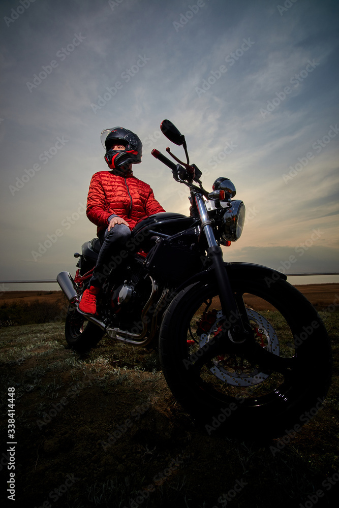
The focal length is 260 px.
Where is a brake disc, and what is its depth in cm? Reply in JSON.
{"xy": [235, 363], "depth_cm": 101.9}
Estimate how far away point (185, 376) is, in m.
0.949
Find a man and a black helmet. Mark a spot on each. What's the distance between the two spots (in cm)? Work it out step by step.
Man: at (115, 204), depth ≈ 158.7 cm
Black helmet: at (121, 154), depth ≈ 165.7 cm
Difference in the image plane ≈ 33.6 cm
Depth difference = 165.7 - 158.7 = 7.0 cm
Straight-line distance = √(difference in the image plane² + depth difference²) = √(33.6² + 7.0²) = 34.3 cm
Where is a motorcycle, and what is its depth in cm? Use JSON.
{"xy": [207, 315], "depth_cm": 105.8}
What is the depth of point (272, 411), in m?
0.916
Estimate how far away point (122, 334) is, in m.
1.296
